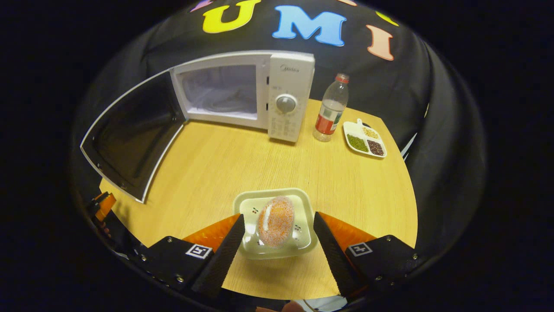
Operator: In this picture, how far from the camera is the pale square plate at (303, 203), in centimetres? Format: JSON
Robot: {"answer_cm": 25.3}
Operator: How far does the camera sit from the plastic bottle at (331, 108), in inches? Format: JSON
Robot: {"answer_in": 11.6}
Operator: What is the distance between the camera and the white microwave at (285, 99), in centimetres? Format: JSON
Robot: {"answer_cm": 25.3}
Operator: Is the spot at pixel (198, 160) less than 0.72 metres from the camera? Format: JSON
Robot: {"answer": true}
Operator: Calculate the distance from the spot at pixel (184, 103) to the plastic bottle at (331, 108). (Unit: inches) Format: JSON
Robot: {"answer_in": 17.3}
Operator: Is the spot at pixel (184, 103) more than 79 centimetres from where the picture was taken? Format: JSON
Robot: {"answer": false}
